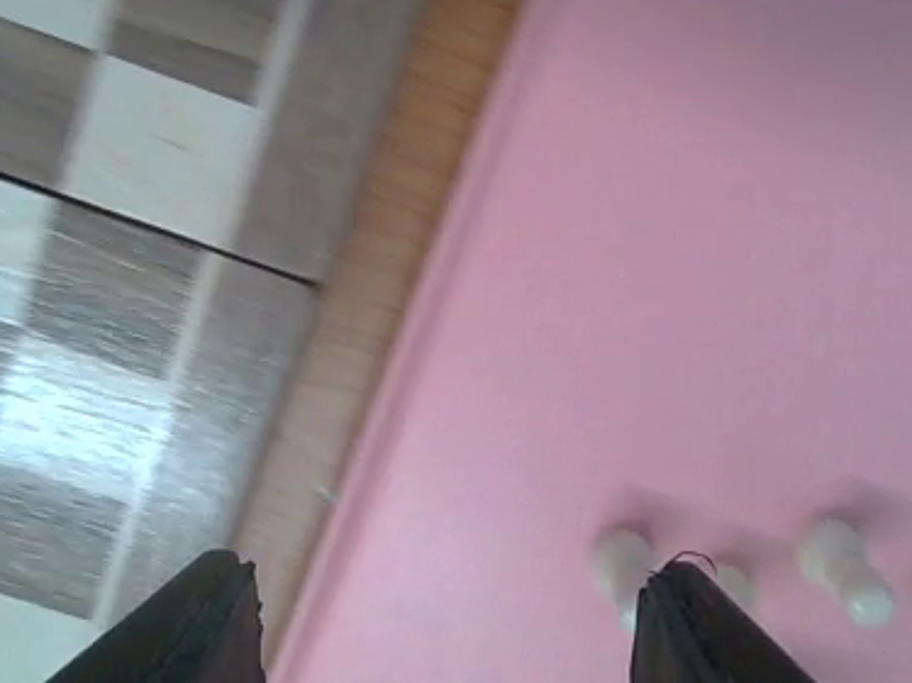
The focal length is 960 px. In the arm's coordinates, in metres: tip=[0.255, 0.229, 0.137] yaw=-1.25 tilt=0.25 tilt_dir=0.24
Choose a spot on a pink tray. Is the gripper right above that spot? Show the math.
Pink tray: at (837, 218)
Spot straight below the gripper: (448, 323)
Error right in the image: about 0.087 m
Error up in the image: about 0.024 m
Image right, in the arm's axes = (cos(yaw), sin(yaw)) = (cos(-1.25), sin(-1.25)) = (0.315, -0.949)
Image up, in the arm's axes = (-sin(yaw), cos(yaw)) = (0.949, 0.315)
Move = error right * image right + error up * image up = 0.087 * (0.315, -0.949) + 0.024 * (0.949, 0.315) = (0.050, -0.075) m
New position = tip + move = (0.255, 0.229) + (0.050, -0.075) = (0.305, 0.154) m
Distance to move = sqrt(0.050^2 + (-0.075)^2) = 0.090 m
Lined up (within 0.02 m)? 0.090 >= 0.02, so no
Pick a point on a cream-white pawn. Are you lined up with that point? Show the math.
Cream-white pawn: at (830, 552)
Spot straight below the gripper: (448, 323)
Error right in the image: about 0.094 m
Error up in the image: about -0.057 m
Image right, in the arm's axes = (cos(yaw), sin(yaw)) = (cos(-1.25), sin(-1.25)) = (0.315, -0.949)
Image up, in the arm's axes = (-sin(yaw), cos(yaw)) = (0.949, 0.315)
Move = error right * image right + error up * image up = 0.094 * (0.315, -0.949) + (-0.057) * (0.949, 0.315) = (-0.024, -0.107) m
New position = tip + move = (0.255, 0.229) + (-0.024, -0.107) = (0.231, 0.122) m
Distance to move = sqrt((-0.024)^2 + (-0.107)^2) = 0.110 m
Lined up (within 0.02 m)? 0.110 >= 0.02, so no
